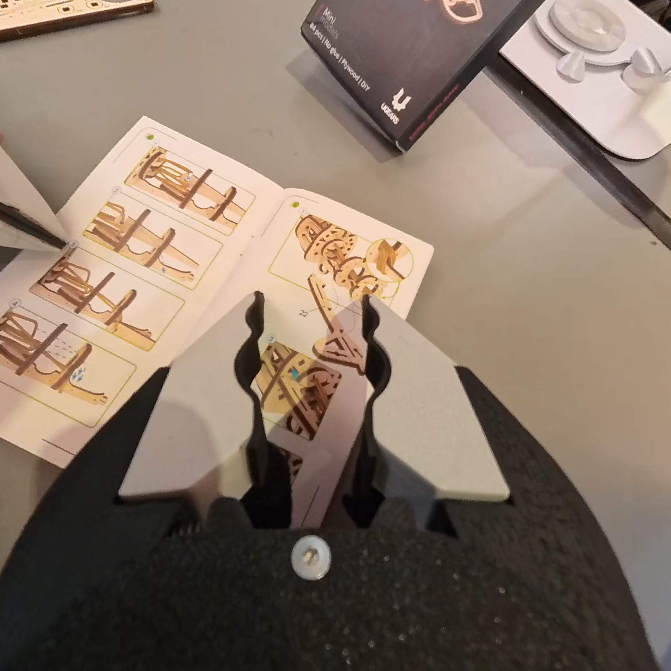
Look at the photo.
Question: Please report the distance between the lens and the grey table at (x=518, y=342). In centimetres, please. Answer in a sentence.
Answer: The distance between the lens and the grey table at (x=518, y=342) is 18.0 cm.

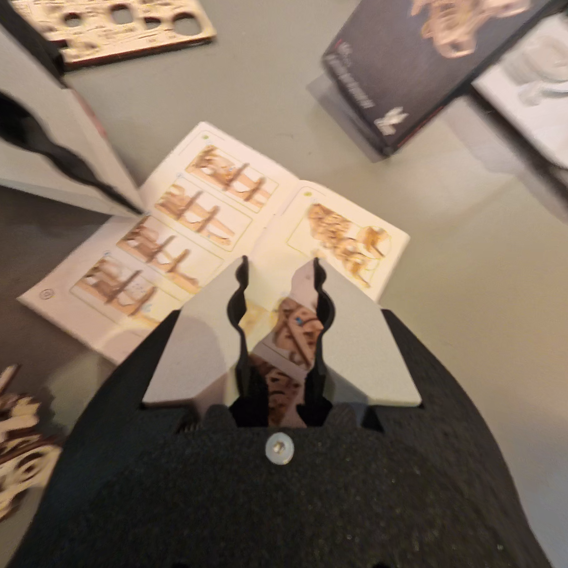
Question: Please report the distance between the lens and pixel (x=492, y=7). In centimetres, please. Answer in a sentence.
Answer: The distance between the lens and pixel (x=492, y=7) is 13.4 cm.

